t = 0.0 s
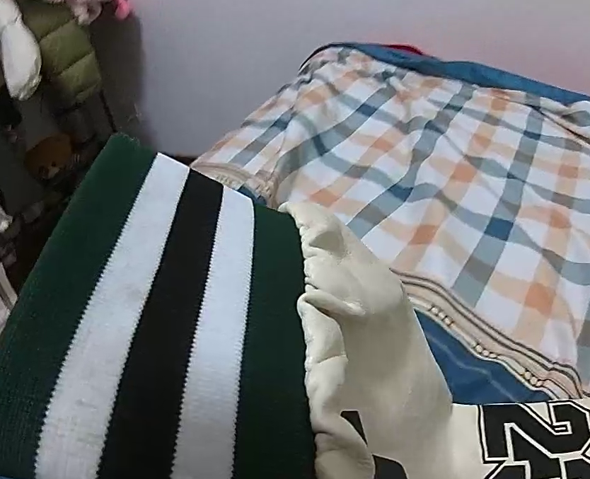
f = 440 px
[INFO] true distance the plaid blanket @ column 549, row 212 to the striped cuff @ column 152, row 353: 53.3 centimetres
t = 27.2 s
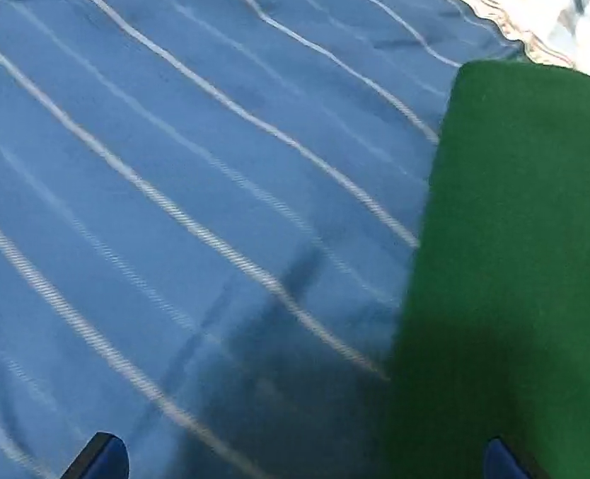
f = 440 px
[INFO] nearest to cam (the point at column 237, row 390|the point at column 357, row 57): The point at column 237, row 390
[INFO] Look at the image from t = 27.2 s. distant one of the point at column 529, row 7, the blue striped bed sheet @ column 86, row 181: The point at column 529, row 7
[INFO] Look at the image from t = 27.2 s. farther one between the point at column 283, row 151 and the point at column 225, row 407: The point at column 283, row 151
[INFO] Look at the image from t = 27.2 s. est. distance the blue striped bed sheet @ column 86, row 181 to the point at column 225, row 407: 11.9 centimetres
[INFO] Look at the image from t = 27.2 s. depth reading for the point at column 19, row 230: 17.1 centimetres
